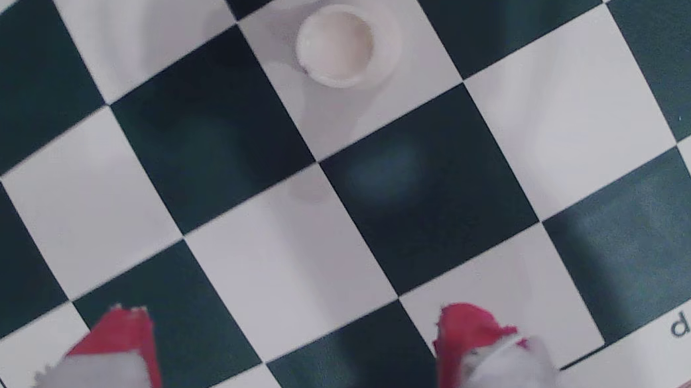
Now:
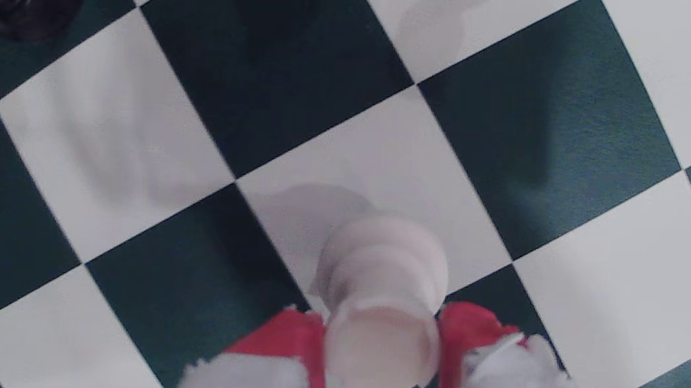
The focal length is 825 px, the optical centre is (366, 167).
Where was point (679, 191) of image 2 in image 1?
[602, 19]
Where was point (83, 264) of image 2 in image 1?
[108, 105]
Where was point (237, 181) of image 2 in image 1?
[238, 22]
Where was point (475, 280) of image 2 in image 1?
[434, 96]
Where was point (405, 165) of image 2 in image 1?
[376, 3]
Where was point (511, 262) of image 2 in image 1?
[462, 81]
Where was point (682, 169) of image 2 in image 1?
[603, 2]
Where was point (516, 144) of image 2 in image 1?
out of view
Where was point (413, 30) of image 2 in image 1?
out of view
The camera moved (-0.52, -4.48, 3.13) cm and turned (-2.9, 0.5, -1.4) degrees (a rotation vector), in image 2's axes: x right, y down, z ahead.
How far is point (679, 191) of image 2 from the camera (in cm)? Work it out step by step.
In image 1: (602, 19)
Lens distortion: too large to triangulate
Estimated depth ≈ 14.3 cm
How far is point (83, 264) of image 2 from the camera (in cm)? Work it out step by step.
In image 1: (108, 105)
Lens distortion: too large to triangulate
Estimated depth ≈ 15.3 cm
